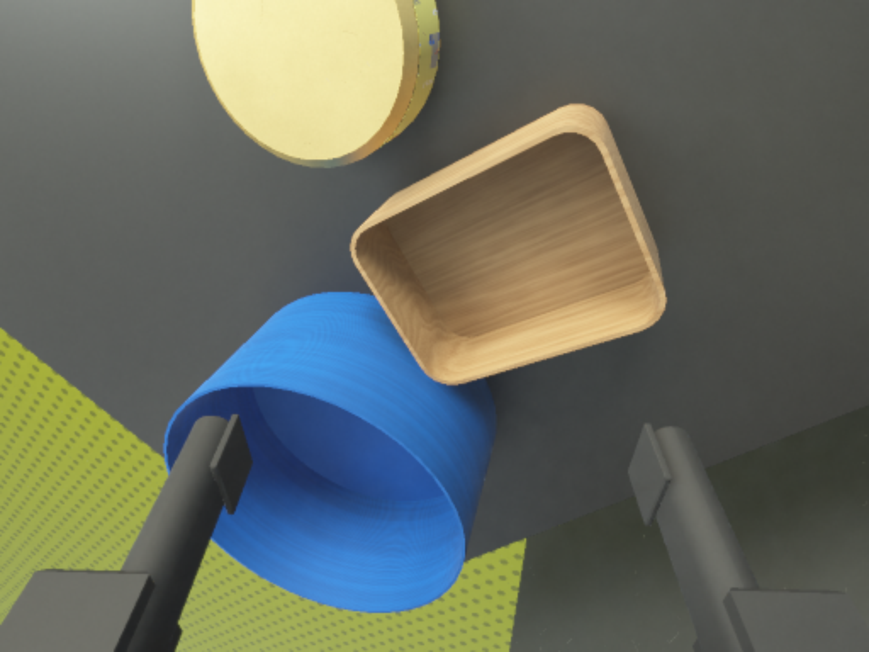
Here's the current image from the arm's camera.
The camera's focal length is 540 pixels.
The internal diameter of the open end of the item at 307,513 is 0.147 m.
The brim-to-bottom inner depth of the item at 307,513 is 0.073 m.
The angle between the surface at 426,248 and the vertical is 90 deg.
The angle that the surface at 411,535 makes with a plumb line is 0 deg.
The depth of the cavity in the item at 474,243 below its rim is 0.036 m.
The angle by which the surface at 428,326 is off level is 90 deg.
